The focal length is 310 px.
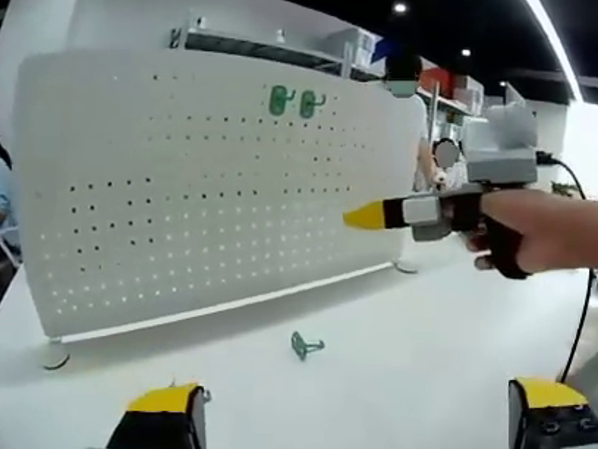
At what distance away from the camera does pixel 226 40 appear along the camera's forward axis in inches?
81.63

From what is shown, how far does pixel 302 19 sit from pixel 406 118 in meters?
3.044

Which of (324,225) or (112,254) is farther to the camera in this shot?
(324,225)

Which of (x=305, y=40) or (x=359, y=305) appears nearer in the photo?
(x=359, y=305)

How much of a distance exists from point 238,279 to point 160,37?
2684 mm

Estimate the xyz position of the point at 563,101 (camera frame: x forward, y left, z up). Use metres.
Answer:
(3.612, -4.450, 2.284)

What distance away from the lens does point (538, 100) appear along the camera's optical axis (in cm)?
399.5

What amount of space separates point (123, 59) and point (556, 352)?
732mm

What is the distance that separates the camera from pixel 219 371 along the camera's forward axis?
0.328 metres

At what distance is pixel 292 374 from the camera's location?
13.06 inches

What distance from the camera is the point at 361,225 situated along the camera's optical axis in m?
0.286

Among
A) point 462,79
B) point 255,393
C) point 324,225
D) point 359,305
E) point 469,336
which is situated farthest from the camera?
point 462,79

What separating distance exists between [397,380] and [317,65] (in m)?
3.060

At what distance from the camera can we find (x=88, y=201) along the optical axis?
0.319 m

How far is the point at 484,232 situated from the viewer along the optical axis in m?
0.249

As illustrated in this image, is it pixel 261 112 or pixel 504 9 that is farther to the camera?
pixel 504 9

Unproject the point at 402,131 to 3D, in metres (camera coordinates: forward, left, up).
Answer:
(0.584, -0.203, 0.192)

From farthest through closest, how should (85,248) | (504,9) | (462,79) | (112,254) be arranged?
(462,79)
(504,9)
(112,254)
(85,248)

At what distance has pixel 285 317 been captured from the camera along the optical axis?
457 mm

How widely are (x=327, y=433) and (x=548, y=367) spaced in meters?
0.331

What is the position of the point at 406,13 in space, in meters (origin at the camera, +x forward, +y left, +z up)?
(3.170, -1.249, 2.766)

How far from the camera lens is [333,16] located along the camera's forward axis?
9.944 feet

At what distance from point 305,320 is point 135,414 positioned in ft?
1.274
